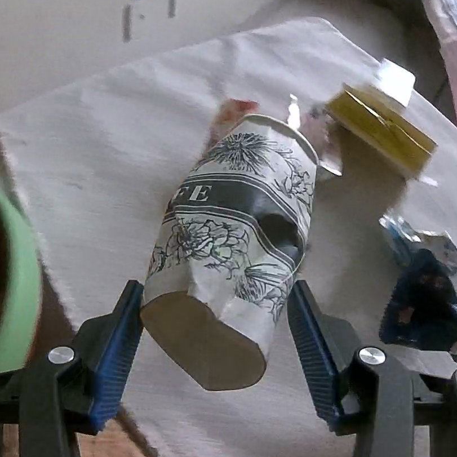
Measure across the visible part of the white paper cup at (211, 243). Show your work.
Physical span ≈ 4.6 cm
Opposite edges: (161, 227), (294, 272)
Apparent span = √((294 - 161)² + (272 - 227)²) = 140 px
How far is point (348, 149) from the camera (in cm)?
34.5
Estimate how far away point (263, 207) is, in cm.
11.4
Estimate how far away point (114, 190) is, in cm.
27.6
